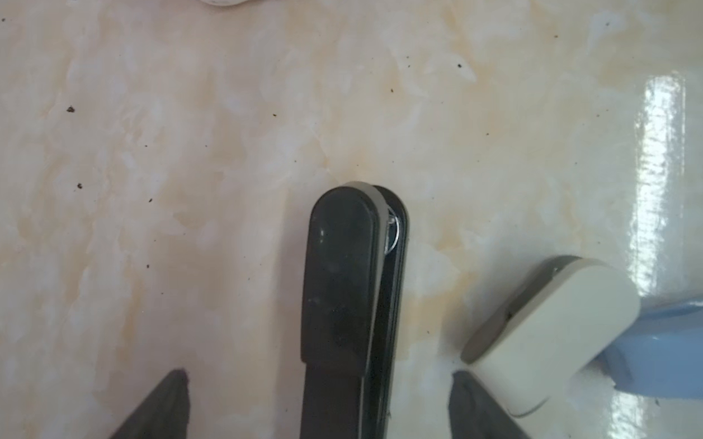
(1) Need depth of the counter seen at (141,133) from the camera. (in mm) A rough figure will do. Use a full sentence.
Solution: As far as I can tell, the counter seen at (141,133) is 234 millimetres from the camera.
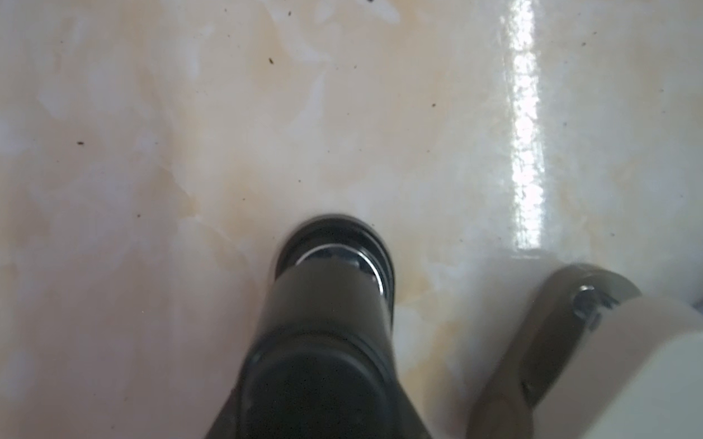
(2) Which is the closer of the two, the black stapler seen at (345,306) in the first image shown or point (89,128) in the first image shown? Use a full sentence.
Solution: Of the two, the black stapler seen at (345,306) in the first image shown and point (89,128) in the first image shown, the one nearest the camera is the black stapler seen at (345,306) in the first image shown.
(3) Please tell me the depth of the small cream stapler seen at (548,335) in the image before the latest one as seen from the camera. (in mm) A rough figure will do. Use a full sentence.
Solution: The distance between the camera and the small cream stapler seen at (548,335) in the image before the latest one comes out to 148 millimetres.
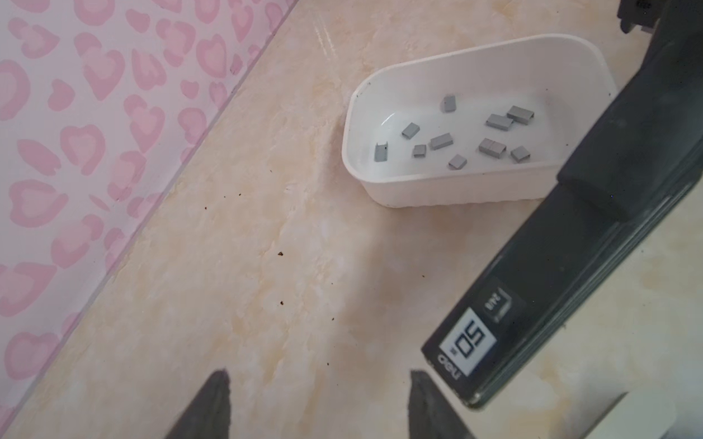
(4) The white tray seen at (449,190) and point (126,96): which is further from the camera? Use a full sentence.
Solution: Of the white tray seen at (449,190) and point (126,96), the one sitting further away is point (126,96).
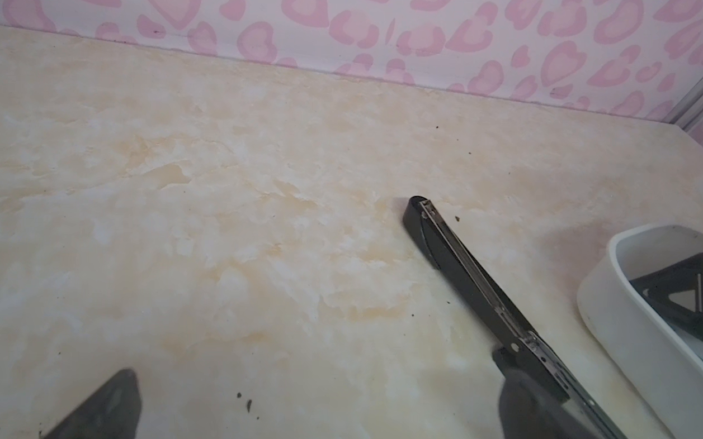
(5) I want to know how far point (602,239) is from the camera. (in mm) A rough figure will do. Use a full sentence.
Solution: The scene depth at point (602,239) is 460 millimetres.
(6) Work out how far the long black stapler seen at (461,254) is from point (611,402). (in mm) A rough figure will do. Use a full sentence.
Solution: The segment joining the long black stapler seen at (461,254) and point (611,402) has a length of 150 millimetres.
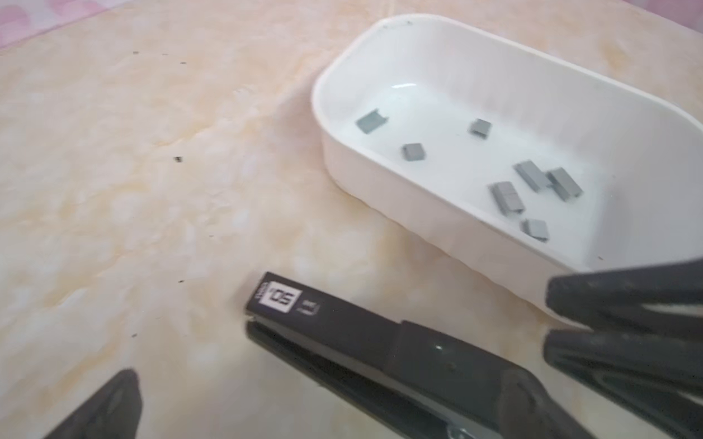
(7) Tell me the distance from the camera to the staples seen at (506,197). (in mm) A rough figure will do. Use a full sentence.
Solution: The staples seen at (506,197) are at a depth of 287 millimetres.
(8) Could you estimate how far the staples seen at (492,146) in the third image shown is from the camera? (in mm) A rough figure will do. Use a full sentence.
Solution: The picture puts the staples seen at (492,146) in the third image shown at a depth of 410 millimetres.
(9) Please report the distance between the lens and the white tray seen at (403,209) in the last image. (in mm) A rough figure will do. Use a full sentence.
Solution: Seen from the camera, the white tray seen at (403,209) in the last image lies at a depth of 250 millimetres.
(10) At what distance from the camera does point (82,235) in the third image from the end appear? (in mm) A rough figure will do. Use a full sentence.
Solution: Along the camera's viewing axis, point (82,235) in the third image from the end is 496 millimetres out.
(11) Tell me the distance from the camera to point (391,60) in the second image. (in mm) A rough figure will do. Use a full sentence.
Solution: The distance from the camera to point (391,60) in the second image is 115 millimetres.
